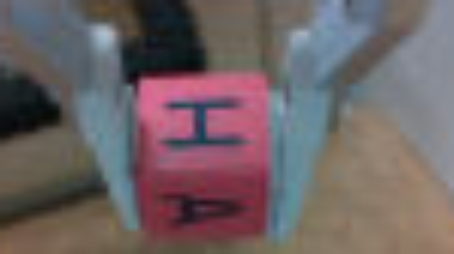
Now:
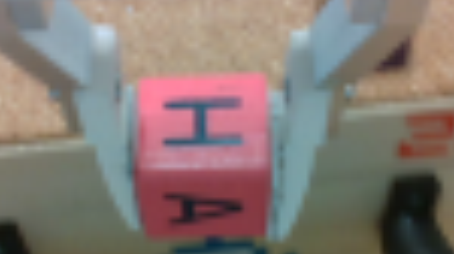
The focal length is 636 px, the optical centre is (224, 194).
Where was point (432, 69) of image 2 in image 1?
out of view
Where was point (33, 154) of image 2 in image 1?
out of view
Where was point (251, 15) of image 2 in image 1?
out of view
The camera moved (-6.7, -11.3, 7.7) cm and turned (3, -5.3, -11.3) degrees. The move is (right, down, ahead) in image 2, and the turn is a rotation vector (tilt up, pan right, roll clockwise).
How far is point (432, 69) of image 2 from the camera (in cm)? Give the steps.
Match in image 1: out of view, so can't triangulate
Depth ≈ 27.4 cm
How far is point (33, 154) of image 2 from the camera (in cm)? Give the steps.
Match in image 1: out of view, so can't triangulate
Depth ≈ 25.9 cm
